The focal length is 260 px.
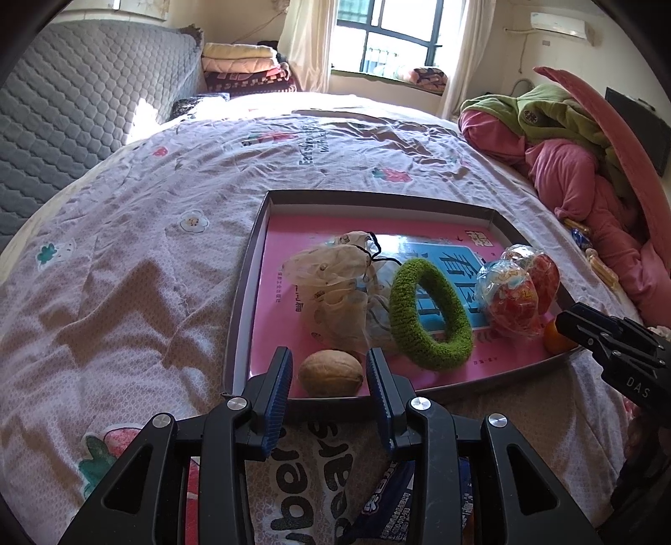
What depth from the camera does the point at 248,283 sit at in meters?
0.183

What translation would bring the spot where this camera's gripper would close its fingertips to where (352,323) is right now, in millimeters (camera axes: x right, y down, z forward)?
(12, -14, 17)

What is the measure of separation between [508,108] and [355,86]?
6.767 feet

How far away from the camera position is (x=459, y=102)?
205.1 centimetres

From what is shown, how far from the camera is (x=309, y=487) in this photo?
0.104 metres

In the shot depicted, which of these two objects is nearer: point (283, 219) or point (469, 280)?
point (469, 280)

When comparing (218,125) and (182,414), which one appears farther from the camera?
(218,125)

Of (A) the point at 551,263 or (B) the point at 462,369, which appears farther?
(A) the point at 551,263

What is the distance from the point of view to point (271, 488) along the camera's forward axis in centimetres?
10.0

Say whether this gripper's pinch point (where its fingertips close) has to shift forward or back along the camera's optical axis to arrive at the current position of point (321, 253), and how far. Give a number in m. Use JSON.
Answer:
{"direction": "forward", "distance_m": 0.036}

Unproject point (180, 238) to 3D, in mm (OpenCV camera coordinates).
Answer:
(-150, -48, 222)

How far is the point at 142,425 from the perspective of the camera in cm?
10.5

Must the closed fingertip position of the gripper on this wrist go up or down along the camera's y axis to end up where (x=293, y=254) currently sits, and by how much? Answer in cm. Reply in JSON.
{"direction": "up", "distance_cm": 6.5}

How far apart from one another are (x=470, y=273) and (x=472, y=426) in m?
0.201

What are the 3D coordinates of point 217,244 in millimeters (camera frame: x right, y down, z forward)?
(-112, -42, 233)

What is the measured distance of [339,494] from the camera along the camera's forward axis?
9.6 centimetres

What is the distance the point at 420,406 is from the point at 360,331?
7.5cm

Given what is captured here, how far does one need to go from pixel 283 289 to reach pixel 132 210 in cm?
24.6

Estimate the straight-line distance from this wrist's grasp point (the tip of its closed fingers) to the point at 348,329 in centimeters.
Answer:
2.3

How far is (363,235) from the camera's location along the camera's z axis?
172 millimetres

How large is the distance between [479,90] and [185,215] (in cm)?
339.9

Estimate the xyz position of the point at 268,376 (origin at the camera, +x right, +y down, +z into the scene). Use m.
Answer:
(-0.025, 0.035, 0.094)

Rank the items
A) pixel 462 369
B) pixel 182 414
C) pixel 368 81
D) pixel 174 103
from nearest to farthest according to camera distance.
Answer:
pixel 182 414, pixel 462 369, pixel 174 103, pixel 368 81

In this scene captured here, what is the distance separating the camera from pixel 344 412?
12.2 cm

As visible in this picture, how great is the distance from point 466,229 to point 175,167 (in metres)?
0.460

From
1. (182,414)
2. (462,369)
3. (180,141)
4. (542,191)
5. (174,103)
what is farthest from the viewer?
(174,103)

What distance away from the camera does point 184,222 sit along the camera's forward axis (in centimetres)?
23.7
